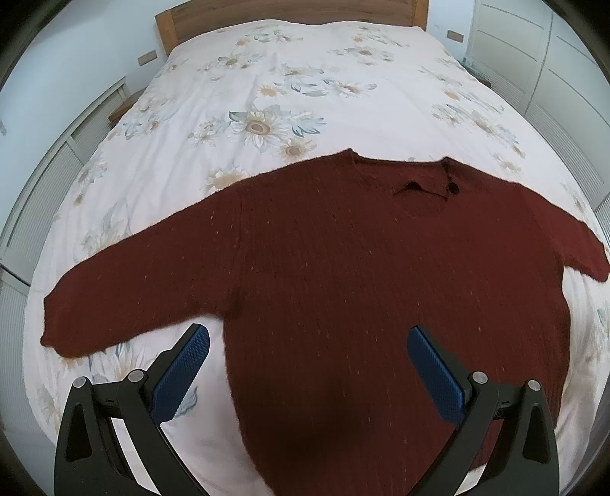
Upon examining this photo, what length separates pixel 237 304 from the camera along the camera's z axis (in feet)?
0.735

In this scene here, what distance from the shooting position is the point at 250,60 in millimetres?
702

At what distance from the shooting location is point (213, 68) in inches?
27.12

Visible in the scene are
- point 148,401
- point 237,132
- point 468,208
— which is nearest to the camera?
point 148,401

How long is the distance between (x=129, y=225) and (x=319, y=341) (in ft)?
1.040

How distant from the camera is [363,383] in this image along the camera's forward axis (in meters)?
0.184

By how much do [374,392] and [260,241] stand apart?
0.195 meters

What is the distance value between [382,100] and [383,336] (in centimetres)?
59.8

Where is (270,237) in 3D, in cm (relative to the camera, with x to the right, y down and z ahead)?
(-3.9, -2.1, 25.9)

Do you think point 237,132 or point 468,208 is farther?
point 237,132

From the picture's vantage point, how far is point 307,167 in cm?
31.1

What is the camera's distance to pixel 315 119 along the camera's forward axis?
1.429ft

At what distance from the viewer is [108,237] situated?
27.5cm

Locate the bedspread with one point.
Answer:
(305, 76)

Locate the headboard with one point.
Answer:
(289, 12)

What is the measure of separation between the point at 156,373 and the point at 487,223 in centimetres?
37.8

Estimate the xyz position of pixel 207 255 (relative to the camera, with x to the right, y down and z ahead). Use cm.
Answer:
(-11.0, -0.1, 24.9)

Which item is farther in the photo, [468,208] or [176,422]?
[468,208]

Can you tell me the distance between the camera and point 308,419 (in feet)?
0.560
